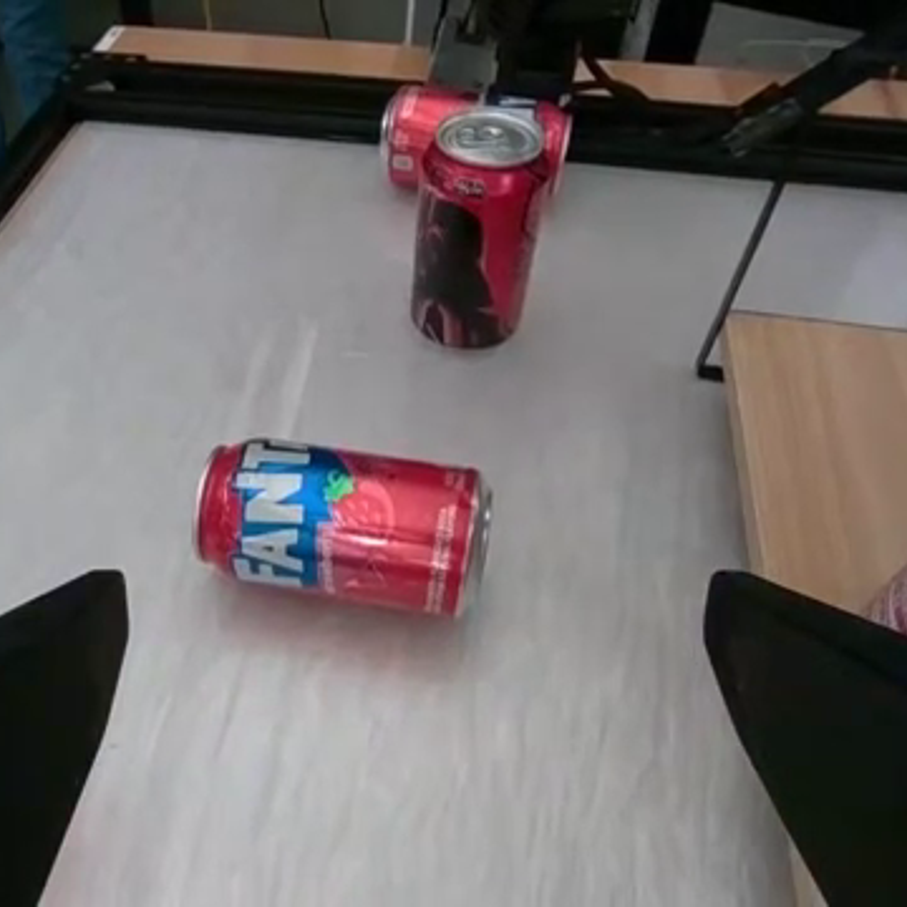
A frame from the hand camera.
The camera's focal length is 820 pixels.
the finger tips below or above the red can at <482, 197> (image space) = below
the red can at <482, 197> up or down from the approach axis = up
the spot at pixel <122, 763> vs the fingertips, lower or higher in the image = lower
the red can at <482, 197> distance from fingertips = 32.8 centimeters
